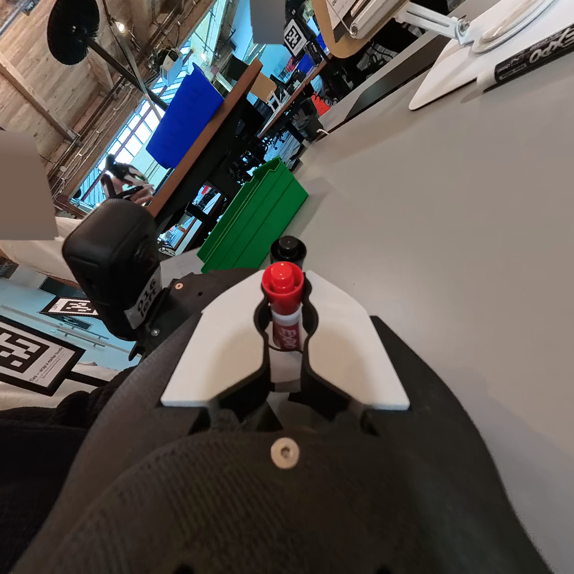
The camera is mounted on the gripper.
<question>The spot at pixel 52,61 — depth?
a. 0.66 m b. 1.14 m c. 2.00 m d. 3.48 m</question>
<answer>d</answer>
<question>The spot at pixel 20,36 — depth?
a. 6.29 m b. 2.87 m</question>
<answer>b</answer>
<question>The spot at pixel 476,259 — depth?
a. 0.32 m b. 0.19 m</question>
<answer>b</answer>
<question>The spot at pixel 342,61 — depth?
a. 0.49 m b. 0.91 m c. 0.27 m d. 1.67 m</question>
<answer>d</answer>
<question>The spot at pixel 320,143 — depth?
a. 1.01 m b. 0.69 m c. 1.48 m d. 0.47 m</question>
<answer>b</answer>
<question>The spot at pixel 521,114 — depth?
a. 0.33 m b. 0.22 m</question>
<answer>b</answer>
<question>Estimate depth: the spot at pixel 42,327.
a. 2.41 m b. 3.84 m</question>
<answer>b</answer>
